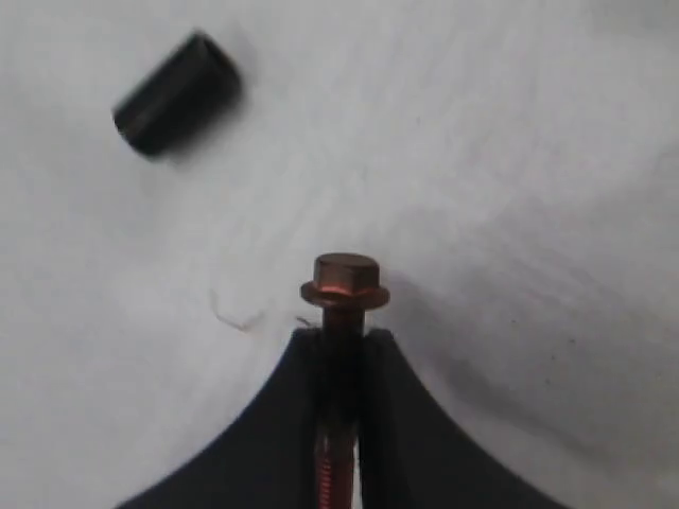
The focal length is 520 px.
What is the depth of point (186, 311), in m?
0.158
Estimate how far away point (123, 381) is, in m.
0.168
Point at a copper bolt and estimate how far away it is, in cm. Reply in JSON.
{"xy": [344, 284], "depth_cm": 10.4}
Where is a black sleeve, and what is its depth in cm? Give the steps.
Location: (174, 97)
Edge pixels: (134, 148), (229, 57)
Size in the image = sqrt((229 - 134)**2 + (148 - 57)**2) = 132 px
True size ~ 3.6 cm
Depth = focal length * true size / size in the image = 520 * 3.6 / 132 = 14.2 cm
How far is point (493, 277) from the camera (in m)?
0.130
